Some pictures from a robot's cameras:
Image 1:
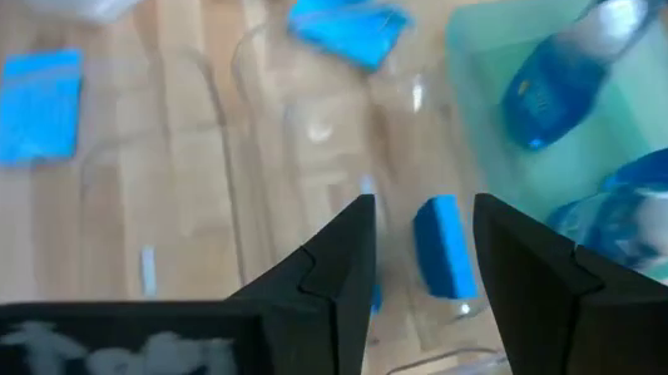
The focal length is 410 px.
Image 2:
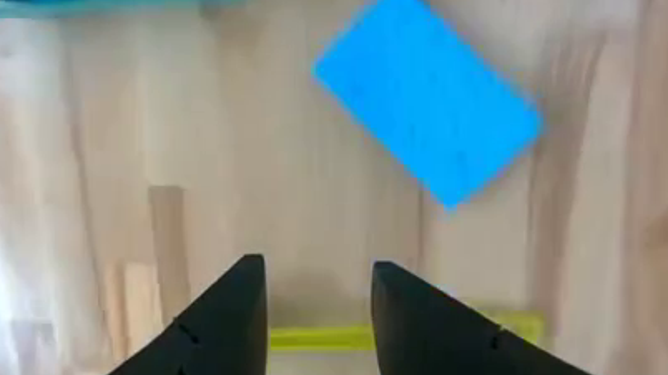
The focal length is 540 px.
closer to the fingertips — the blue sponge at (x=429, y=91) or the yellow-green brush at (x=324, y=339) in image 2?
the blue sponge
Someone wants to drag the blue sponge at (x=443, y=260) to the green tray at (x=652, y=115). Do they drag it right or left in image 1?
right
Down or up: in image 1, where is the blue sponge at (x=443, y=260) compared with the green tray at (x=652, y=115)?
down
